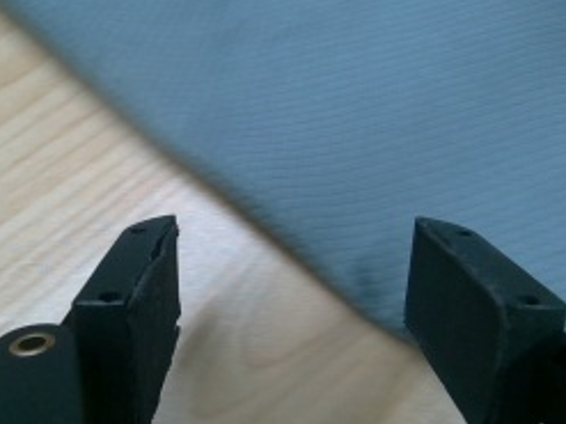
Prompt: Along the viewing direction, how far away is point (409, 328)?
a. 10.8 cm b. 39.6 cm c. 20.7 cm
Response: a

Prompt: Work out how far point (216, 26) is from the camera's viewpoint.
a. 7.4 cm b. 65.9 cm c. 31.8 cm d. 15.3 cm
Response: d

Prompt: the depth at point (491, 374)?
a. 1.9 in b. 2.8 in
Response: b

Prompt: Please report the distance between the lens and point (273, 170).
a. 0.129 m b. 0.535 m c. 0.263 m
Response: a

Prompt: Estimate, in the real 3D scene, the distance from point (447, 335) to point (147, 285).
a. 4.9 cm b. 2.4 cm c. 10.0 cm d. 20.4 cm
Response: a

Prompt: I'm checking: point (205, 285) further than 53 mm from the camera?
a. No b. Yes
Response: b

